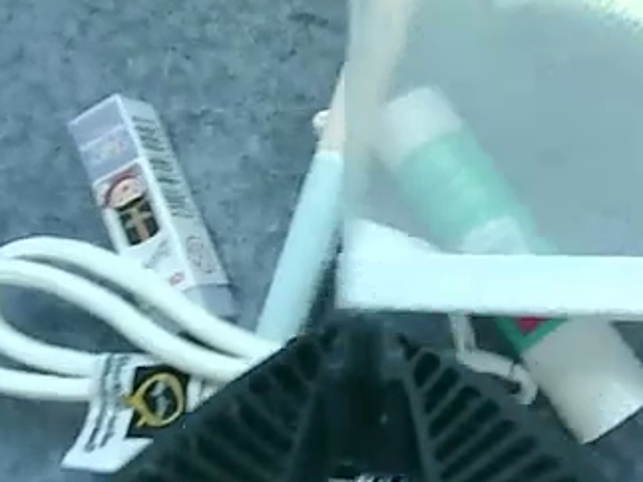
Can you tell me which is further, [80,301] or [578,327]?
[80,301]

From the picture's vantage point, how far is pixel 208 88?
0.23 metres

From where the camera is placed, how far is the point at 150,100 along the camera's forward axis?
235mm

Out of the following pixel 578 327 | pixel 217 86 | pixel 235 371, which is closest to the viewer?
pixel 578 327

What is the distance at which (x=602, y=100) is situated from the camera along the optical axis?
18.5 cm

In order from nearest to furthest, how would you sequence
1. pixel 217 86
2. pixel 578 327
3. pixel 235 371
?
1. pixel 578 327
2. pixel 235 371
3. pixel 217 86

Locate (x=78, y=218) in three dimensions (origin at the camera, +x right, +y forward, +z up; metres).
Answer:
(-0.062, 0.241, 0.006)

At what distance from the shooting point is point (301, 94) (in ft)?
0.72

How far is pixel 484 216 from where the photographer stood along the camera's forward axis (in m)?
0.18

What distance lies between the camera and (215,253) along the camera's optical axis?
0.738 ft

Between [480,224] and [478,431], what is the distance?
8.4 cm

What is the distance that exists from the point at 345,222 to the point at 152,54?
0.255 feet

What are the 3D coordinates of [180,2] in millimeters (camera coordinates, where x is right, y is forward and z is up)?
(-36, 234, 61)

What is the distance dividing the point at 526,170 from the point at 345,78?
0.05m

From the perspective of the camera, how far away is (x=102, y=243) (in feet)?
0.78

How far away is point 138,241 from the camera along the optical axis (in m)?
0.21

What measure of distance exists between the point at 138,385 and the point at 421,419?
11.4 centimetres

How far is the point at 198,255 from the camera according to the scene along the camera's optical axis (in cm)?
21.5

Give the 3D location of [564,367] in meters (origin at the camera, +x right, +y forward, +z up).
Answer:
(0.048, 0.175, -0.025)

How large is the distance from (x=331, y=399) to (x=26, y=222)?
0.15 meters

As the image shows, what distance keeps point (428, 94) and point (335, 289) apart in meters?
0.05

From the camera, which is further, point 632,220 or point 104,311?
point 104,311

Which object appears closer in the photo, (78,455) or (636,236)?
(636,236)
